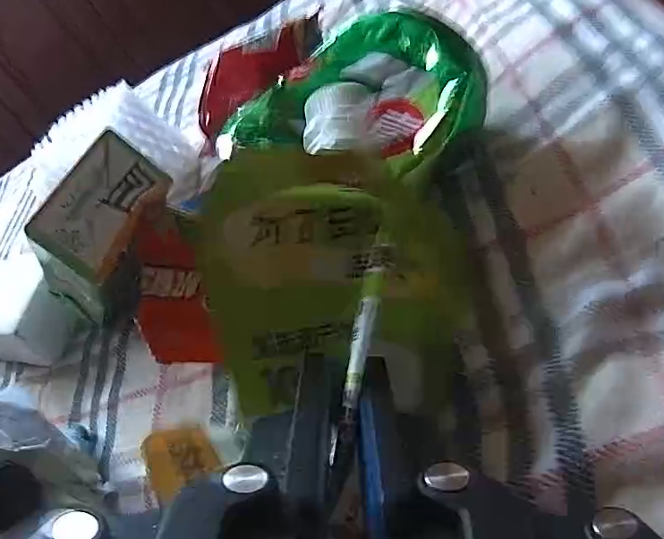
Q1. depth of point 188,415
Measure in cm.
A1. 17.6 centimetres

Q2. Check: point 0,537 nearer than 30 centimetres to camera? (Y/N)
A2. Y

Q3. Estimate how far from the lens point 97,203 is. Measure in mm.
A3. 168 millimetres

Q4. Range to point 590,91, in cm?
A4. 16.1 centimetres

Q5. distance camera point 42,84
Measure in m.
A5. 1.266 metres

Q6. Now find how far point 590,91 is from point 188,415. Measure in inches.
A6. 6.7 inches

